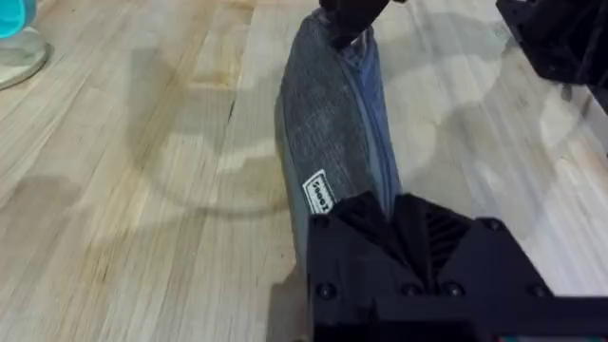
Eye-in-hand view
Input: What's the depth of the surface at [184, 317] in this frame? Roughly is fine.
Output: Approximately 22 cm
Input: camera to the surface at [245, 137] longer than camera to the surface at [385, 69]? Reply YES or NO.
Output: NO
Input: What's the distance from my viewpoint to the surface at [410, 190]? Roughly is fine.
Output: Approximately 31 cm
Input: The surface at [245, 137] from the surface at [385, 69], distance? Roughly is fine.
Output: Approximately 20 cm
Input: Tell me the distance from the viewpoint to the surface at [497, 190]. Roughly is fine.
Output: Approximately 32 cm
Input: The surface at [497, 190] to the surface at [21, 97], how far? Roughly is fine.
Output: Approximately 43 cm
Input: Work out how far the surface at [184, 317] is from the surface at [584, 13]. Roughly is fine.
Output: Approximately 58 cm
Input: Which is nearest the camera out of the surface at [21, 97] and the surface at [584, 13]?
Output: The surface at [21, 97]
